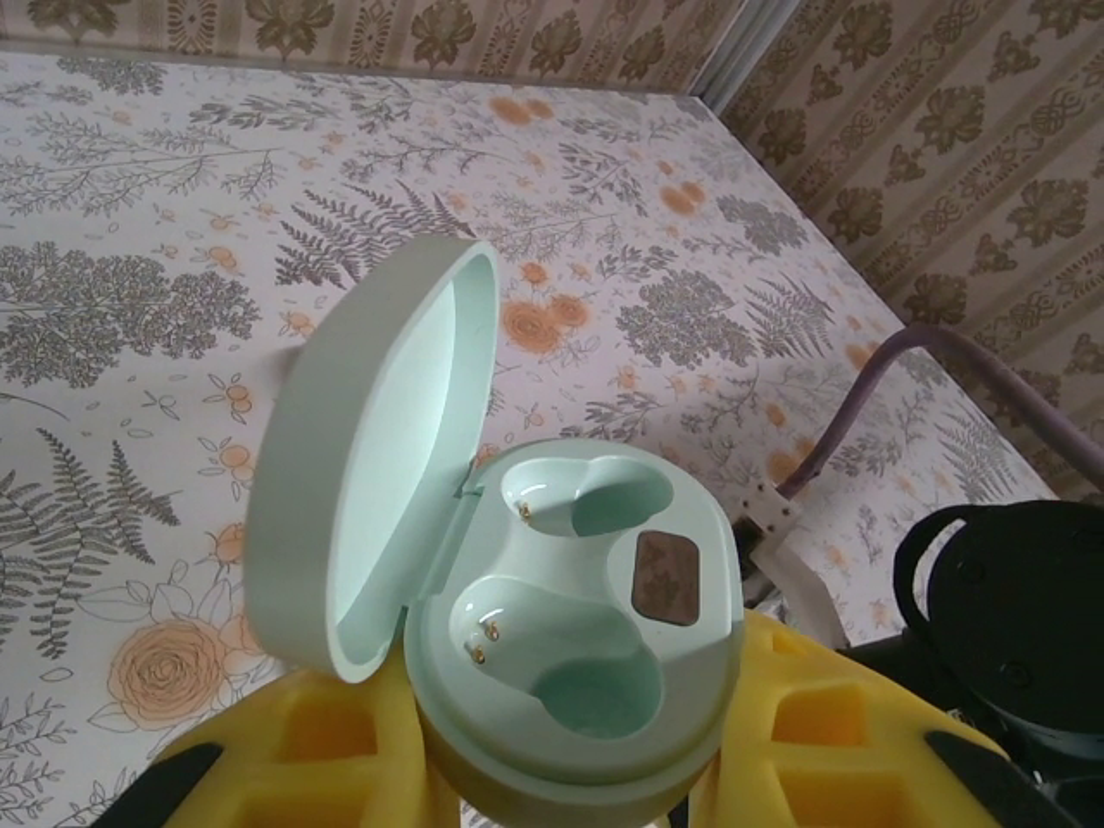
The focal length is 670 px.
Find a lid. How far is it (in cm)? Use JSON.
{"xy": [411, 406], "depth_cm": 9.4}
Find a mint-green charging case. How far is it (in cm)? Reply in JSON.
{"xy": [573, 708], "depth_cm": 7.8}
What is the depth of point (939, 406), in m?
0.67
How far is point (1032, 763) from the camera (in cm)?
21.2
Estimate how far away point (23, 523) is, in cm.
26.6
